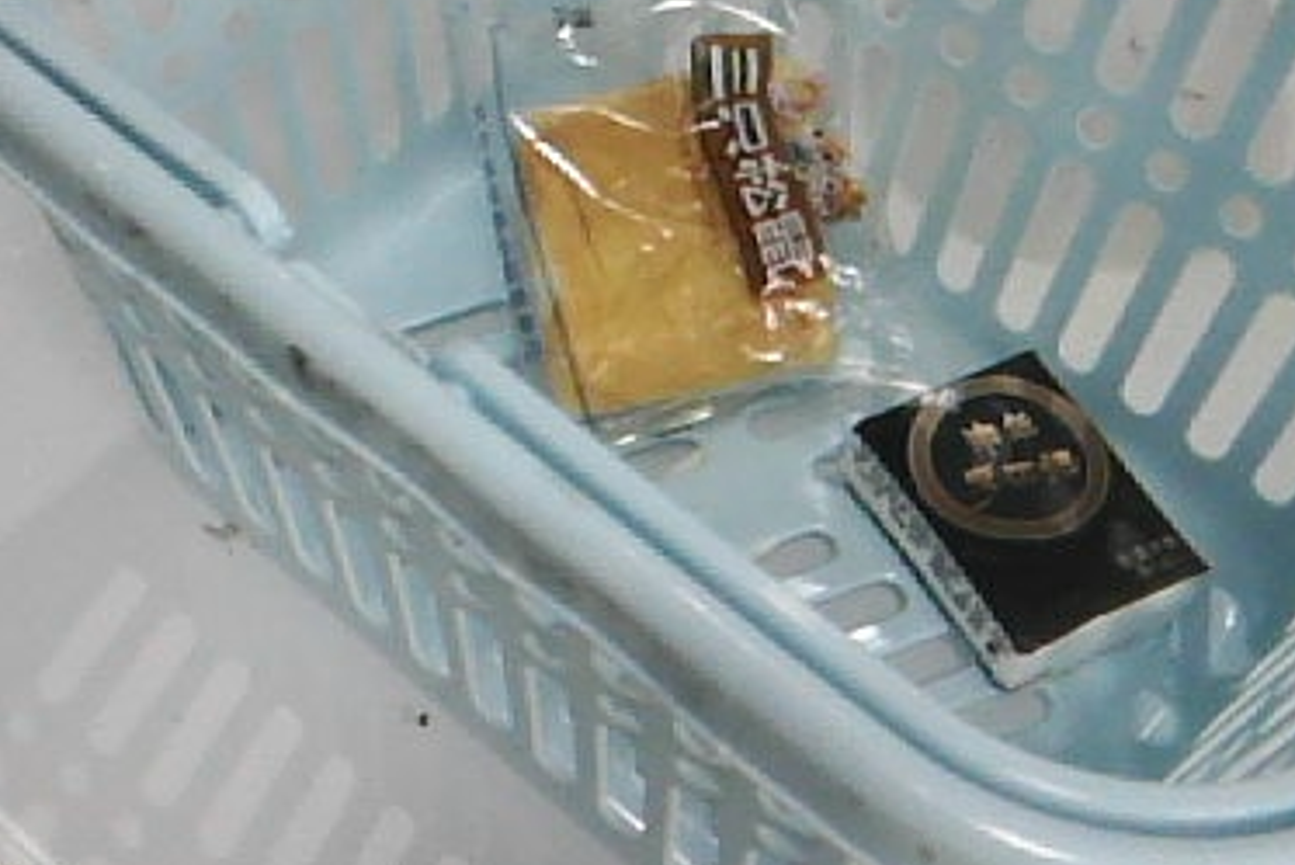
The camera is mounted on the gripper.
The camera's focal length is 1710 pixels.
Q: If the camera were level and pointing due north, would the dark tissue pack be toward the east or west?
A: east
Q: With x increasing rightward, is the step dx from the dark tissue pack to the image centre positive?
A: no
